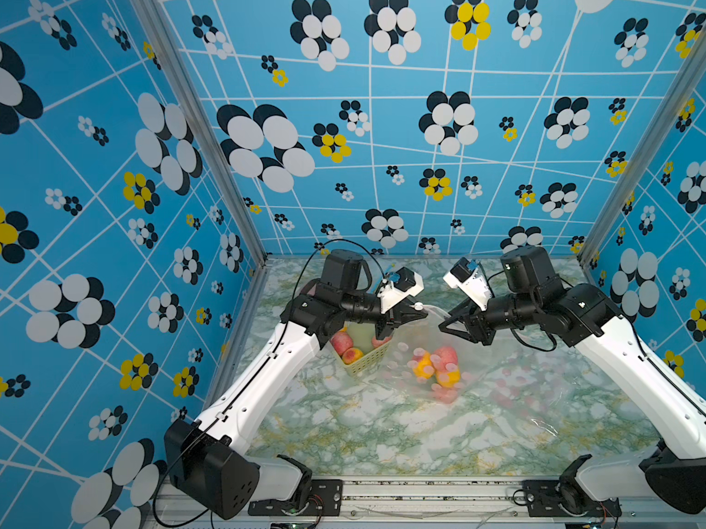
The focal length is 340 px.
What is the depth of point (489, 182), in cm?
105.1
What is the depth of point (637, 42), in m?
0.762
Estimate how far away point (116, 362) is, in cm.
63.5
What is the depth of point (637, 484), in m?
0.510
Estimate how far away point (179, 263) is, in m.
0.833
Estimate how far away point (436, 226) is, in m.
1.160
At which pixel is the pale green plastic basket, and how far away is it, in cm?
(363, 335), 100.2 cm
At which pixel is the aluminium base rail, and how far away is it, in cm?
(377, 514), 73.9 cm
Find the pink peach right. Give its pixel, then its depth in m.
(446, 354), 0.779 m
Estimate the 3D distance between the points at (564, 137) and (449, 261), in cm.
51.2
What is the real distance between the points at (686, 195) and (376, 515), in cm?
104.3
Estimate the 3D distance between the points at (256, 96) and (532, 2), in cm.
66.9
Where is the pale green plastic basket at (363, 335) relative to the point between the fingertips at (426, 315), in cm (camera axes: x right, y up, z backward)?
-16.4, -8.6, -32.4
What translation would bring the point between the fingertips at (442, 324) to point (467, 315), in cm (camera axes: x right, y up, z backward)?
3.4, 2.4, 8.2
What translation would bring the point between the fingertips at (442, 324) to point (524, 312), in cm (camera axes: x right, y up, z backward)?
11.7, 3.1, 11.8
